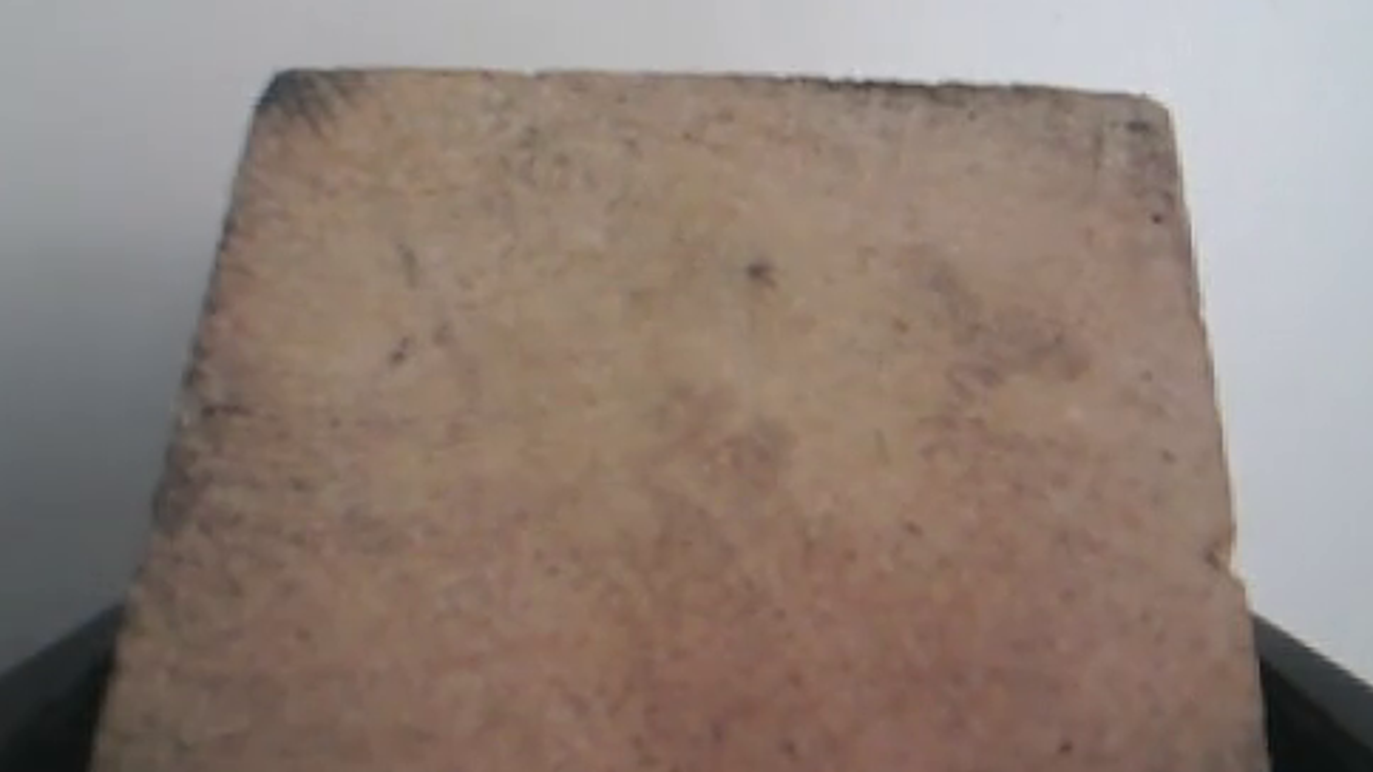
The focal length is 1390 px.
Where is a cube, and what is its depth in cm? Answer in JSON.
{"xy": [687, 603], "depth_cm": 9.8}
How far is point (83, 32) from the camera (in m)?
0.21
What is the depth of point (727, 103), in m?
0.12
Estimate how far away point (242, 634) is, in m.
0.10
